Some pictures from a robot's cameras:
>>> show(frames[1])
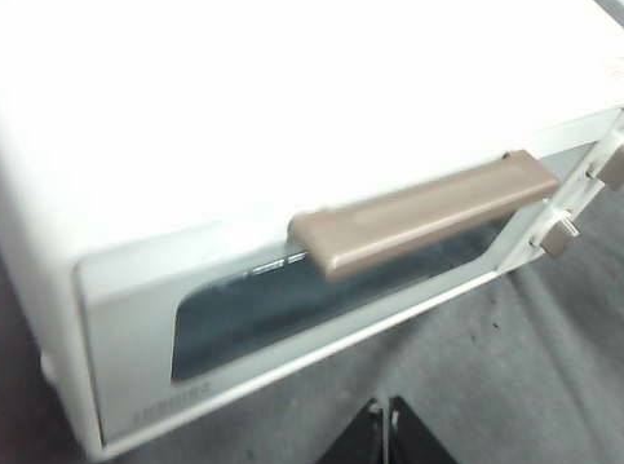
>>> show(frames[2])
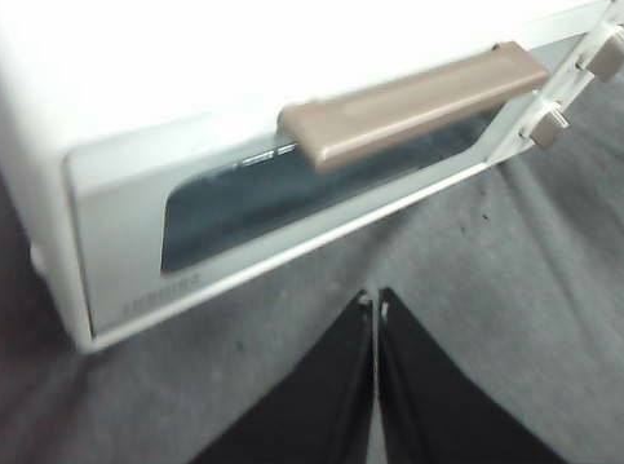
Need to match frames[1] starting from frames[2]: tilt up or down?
Up.
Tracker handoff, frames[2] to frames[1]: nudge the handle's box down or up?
Down.
